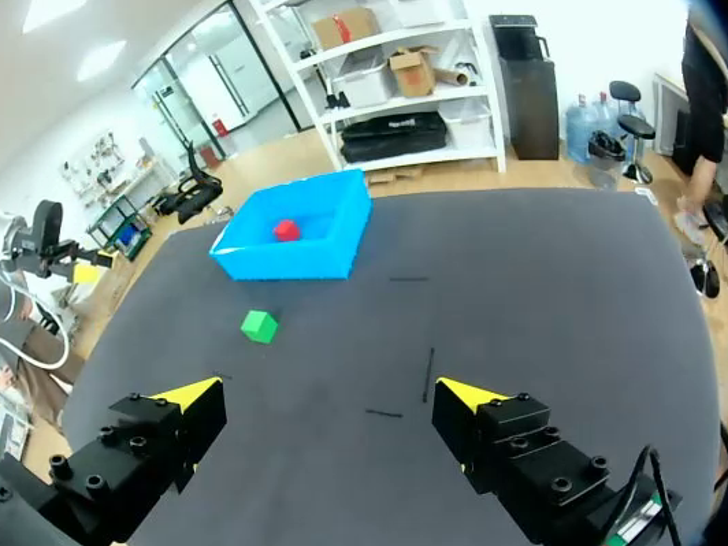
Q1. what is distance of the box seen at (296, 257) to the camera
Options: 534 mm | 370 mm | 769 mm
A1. 370 mm

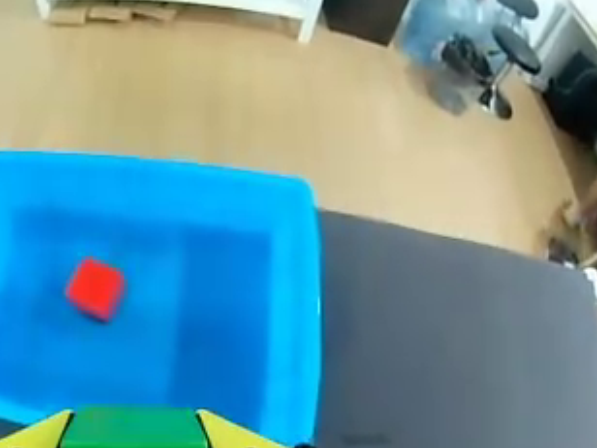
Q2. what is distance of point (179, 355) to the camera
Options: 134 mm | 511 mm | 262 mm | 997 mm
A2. 262 mm

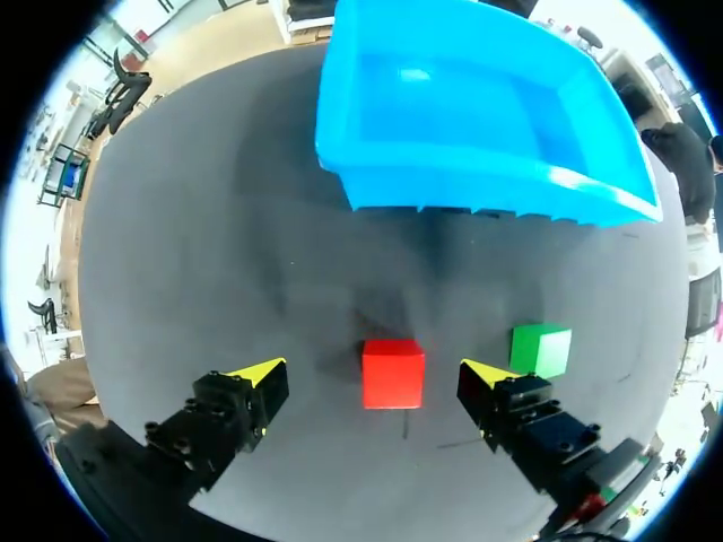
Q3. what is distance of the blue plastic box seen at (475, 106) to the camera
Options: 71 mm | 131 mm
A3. 131 mm

